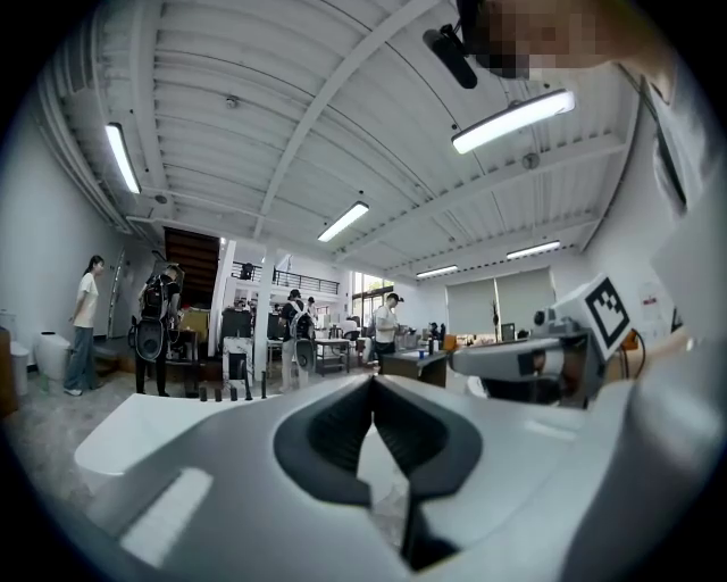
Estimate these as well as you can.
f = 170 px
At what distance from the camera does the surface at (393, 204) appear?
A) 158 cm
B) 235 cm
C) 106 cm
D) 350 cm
B
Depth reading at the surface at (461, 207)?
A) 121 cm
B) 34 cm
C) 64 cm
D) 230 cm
D
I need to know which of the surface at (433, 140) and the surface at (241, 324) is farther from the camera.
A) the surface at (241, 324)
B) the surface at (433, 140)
A
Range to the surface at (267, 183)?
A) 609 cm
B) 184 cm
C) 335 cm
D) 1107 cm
B
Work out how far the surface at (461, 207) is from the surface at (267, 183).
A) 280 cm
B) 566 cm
A
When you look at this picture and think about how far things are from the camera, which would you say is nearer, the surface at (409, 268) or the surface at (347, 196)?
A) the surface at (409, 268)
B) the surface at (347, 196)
B
